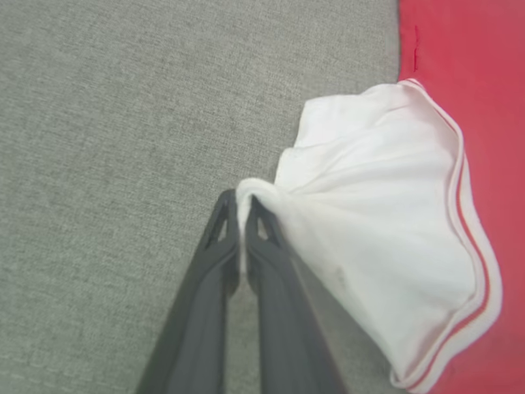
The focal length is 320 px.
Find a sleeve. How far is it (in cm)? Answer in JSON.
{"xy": [377, 211], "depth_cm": 15.0}
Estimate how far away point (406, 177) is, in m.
0.16
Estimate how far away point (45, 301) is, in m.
0.12
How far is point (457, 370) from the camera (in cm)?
13.3
